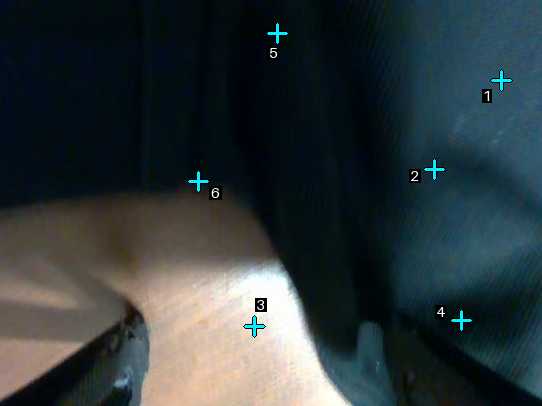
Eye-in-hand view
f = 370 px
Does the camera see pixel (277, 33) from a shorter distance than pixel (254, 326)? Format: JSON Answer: {"value": true}
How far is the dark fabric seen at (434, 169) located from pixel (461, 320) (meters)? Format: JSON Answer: {"value_m": 0.047}
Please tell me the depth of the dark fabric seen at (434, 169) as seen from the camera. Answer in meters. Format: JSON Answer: {"value_m": 0.082}
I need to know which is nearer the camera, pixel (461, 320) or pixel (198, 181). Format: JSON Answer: {"value": "pixel (198, 181)"}
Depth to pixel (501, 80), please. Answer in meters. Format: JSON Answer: {"value_m": 0.077}
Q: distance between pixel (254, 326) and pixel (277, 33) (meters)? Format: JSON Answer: {"value_m": 0.074}
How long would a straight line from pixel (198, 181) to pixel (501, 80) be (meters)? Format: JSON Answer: {"value_m": 0.067}
